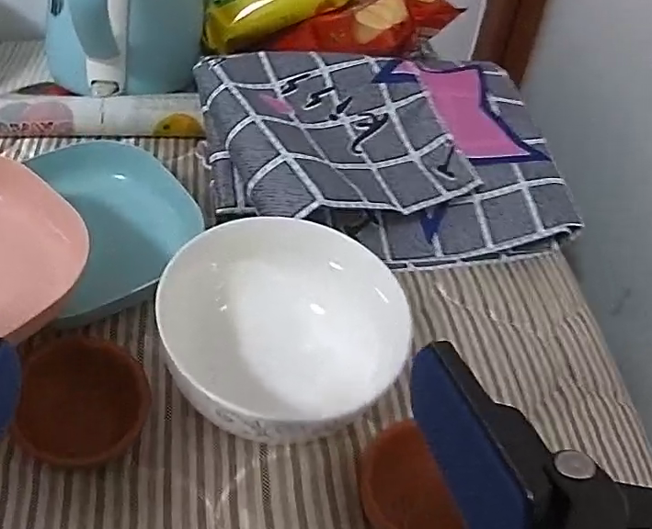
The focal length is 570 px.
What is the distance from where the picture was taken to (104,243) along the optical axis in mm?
337

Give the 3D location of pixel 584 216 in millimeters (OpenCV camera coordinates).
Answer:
(277, -43, 558)

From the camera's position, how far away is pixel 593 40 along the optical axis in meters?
0.508

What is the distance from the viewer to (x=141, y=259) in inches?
13.14

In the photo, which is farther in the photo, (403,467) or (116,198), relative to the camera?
(116,198)

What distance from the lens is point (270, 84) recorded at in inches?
15.74

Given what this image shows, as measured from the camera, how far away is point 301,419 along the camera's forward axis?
0.226 m

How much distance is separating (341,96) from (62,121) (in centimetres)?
21.6

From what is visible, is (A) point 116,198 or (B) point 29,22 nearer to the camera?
(A) point 116,198

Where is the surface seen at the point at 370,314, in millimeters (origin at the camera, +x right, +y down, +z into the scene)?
(23, 26, 294)

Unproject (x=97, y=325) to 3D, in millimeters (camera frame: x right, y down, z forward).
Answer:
(-126, 37, 298)

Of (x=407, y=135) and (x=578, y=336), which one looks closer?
(x=578, y=336)

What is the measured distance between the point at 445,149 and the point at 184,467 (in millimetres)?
284

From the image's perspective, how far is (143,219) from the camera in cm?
35.3

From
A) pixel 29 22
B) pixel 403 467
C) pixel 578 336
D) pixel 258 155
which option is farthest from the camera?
pixel 29 22

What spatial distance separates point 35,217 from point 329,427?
7.61 inches

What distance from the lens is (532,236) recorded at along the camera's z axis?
0.385 metres

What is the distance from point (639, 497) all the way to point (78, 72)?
1.523 ft

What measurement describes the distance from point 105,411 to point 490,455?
220 mm

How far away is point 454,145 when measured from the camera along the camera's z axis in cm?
41.1

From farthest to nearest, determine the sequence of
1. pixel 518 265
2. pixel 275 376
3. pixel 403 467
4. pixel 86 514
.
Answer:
pixel 518 265 → pixel 275 376 → pixel 403 467 → pixel 86 514

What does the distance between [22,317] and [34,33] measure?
0.425 metres

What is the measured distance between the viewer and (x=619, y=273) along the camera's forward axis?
0.510 meters
